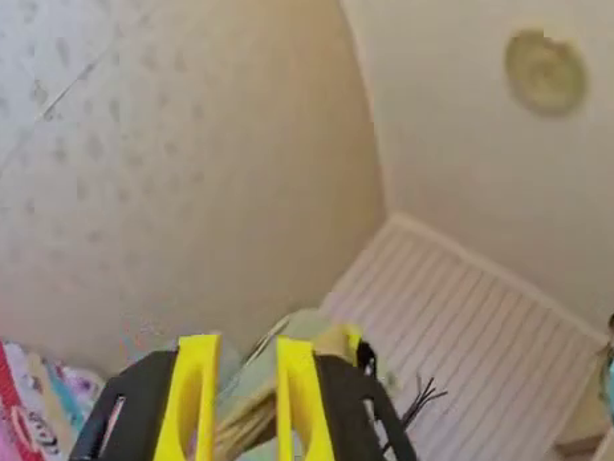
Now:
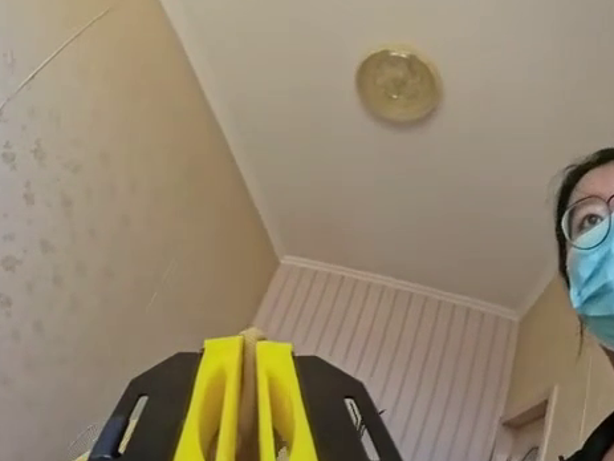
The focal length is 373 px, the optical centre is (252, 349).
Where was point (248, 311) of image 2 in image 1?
[345, 260]
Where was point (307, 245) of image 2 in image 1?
[420, 207]
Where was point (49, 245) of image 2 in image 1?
[174, 150]
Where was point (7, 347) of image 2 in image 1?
[115, 237]
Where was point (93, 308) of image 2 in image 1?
[202, 218]
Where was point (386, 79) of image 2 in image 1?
[535, 60]
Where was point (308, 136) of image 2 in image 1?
[446, 100]
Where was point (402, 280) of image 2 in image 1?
[505, 269]
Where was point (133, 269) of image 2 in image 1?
[248, 189]
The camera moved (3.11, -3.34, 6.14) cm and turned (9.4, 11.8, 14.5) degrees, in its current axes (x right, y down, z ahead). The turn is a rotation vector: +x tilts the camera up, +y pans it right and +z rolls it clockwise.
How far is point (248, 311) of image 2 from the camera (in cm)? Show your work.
Same point in image 1: (345, 260)
Lens distortion: small
With the camera's turn undone = (345, 260) rotated by (-9.4, -11.8, -14.5) degrees = (249, 314)
Shift in y = 314 - 311 = 3 px, too small to triangulate
Depth by eye ≈ 296.5 cm
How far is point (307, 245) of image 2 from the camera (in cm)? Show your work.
Same point in image 1: (420, 207)
Lens distortion: too large to triangulate
Depth by eye ≈ 289.4 cm
